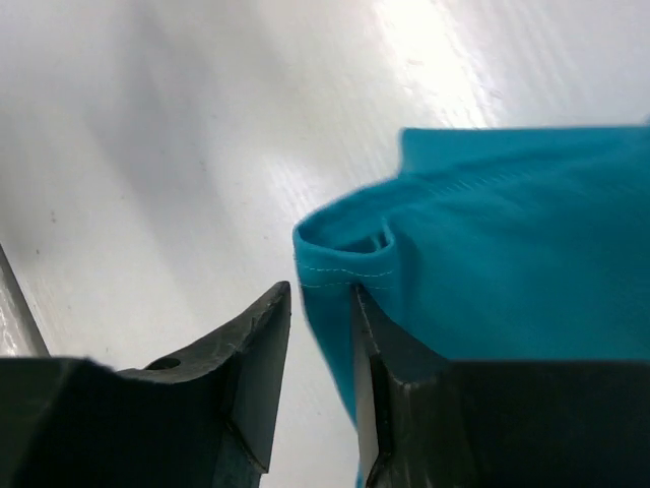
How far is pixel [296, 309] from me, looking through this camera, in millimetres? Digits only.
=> 236
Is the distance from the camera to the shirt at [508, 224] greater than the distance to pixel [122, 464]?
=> yes
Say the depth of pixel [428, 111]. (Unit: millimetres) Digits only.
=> 188
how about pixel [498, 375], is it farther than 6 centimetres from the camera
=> no
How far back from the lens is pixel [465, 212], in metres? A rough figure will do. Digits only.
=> 0.16
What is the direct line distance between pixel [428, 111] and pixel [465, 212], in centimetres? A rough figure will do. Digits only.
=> 6
